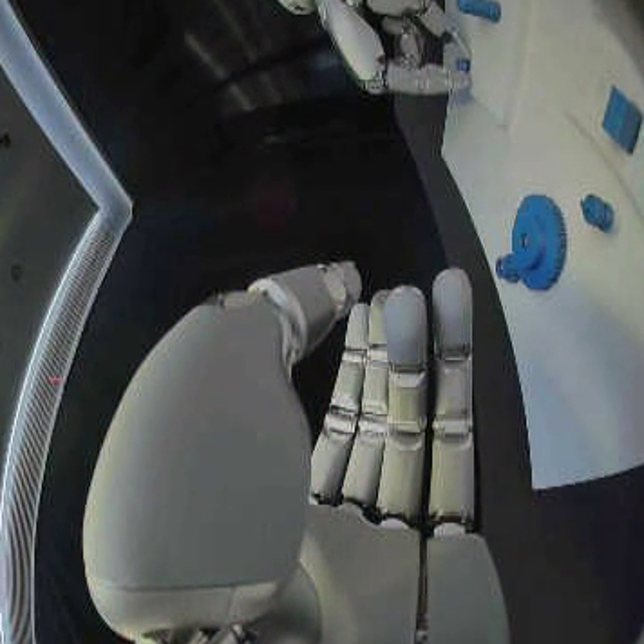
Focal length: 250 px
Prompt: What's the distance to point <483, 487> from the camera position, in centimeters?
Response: 25.8

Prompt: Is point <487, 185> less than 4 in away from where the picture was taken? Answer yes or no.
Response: No

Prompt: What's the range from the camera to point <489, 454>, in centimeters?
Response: 25.6

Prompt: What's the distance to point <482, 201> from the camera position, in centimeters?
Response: 25.4

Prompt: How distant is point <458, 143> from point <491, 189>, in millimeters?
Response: 100

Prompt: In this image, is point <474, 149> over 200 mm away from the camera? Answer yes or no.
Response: Yes

